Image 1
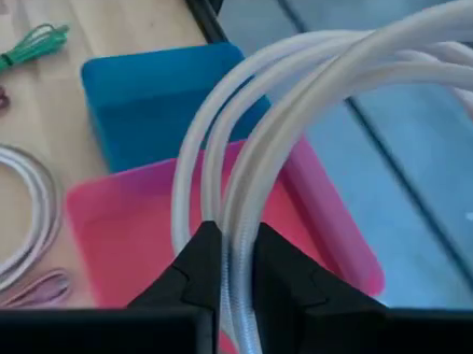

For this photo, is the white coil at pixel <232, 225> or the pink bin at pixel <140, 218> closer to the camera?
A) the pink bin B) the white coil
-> B
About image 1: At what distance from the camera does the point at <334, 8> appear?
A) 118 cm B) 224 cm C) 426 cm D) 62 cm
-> B
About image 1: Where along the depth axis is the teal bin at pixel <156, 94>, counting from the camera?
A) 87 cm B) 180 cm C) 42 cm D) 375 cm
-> C
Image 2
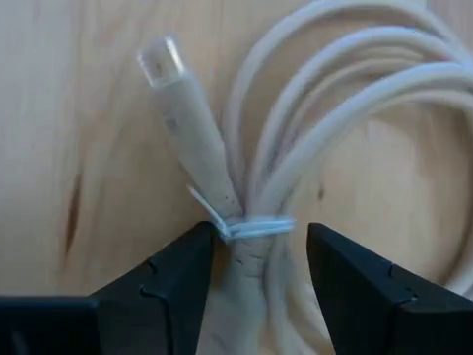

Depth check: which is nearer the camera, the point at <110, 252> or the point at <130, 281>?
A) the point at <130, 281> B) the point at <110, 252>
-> A
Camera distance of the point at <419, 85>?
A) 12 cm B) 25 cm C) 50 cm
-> A
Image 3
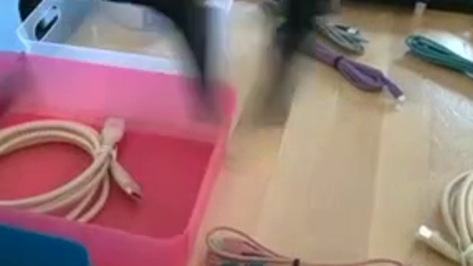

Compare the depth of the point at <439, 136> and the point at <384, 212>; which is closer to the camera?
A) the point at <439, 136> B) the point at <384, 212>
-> B
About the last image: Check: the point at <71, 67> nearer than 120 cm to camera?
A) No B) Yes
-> B
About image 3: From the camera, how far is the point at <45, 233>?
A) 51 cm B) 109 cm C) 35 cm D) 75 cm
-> C
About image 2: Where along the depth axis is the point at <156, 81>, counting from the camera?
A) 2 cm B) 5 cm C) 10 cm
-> C
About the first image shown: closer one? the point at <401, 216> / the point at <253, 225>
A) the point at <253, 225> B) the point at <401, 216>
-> A
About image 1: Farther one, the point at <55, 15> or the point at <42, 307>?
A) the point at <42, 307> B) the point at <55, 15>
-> B
